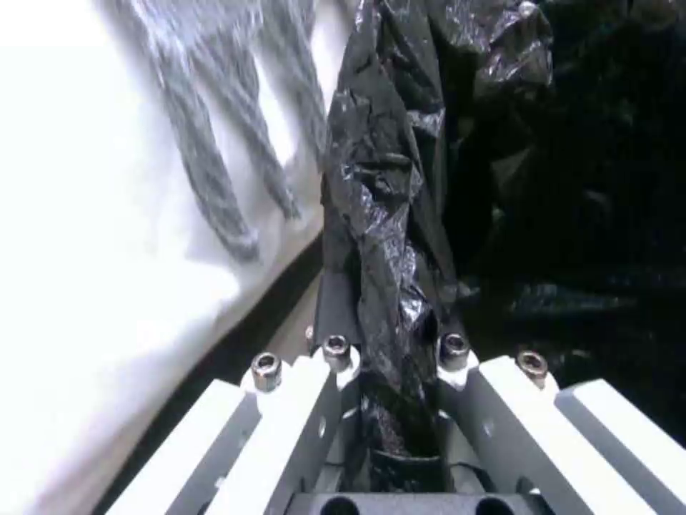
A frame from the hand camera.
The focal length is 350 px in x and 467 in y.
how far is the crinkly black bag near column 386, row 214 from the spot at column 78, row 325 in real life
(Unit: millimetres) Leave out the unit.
160
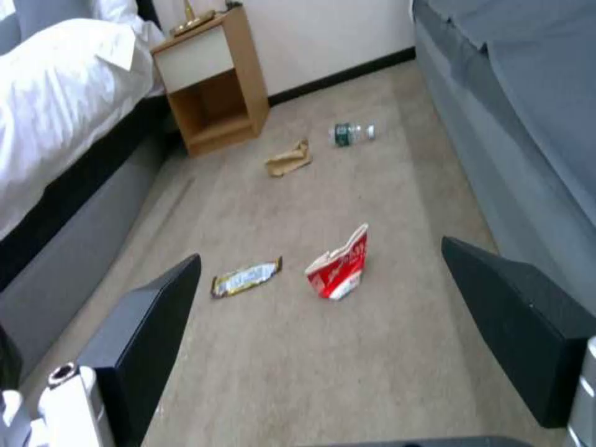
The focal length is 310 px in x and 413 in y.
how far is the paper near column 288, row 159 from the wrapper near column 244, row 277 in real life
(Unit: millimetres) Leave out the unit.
460
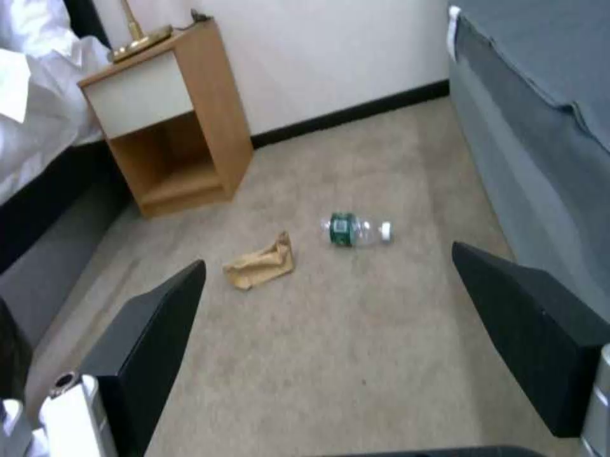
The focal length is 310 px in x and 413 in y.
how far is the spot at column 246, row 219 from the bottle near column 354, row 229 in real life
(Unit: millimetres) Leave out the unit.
408
